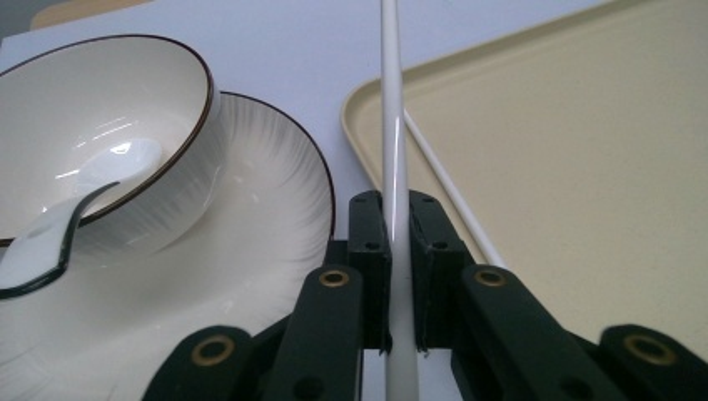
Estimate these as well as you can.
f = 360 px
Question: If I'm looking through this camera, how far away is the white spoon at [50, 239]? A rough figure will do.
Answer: Roughly 0.10 m

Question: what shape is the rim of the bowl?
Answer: The bowl's rim is round.

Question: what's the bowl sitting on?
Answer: the white plate

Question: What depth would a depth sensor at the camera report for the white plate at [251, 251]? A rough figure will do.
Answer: Roughly 0.18 m

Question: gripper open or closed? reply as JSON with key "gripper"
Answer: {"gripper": "closed"}

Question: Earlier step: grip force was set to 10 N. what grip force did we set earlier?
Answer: The grip force was set to 10 N.

